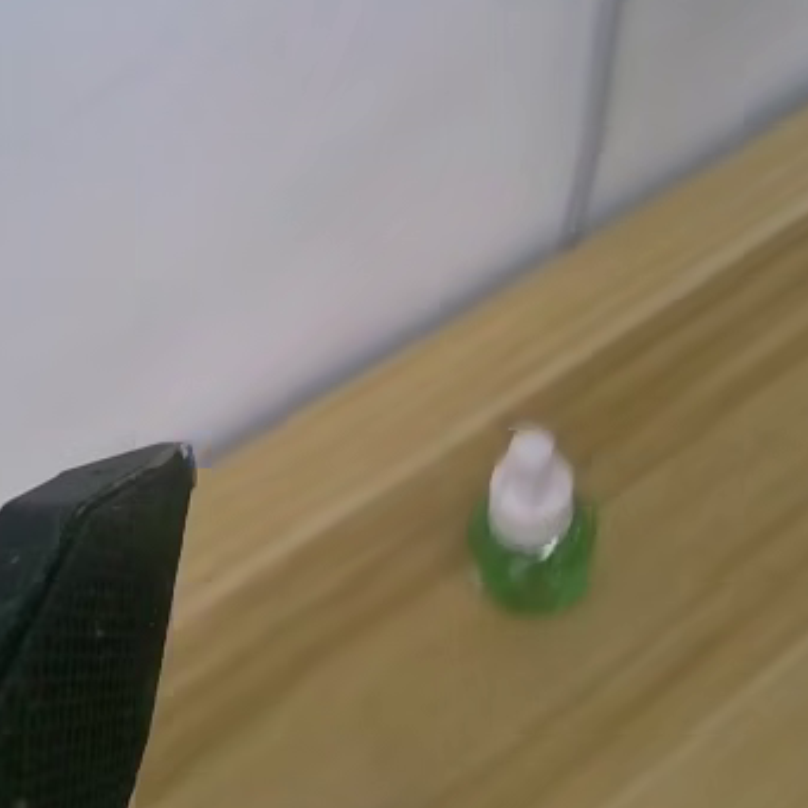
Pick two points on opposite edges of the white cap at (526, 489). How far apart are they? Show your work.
Physical span ≈ 2.5 cm
Edges: (490, 489), (571, 489)
Span in the image = 571 - 490 = 81 px
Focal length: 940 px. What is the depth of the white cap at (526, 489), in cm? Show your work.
Depth = focal length * physical span / span in the image = 940 * 2.5 / 81 = 29.0 cm
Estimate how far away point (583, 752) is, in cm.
29.8
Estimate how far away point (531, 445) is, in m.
0.278
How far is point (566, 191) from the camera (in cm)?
40.2
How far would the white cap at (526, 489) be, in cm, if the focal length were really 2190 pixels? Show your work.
Depth = focal length * physical span / span in the image = 2190 * 2.5 / 81 = 67.6 cm
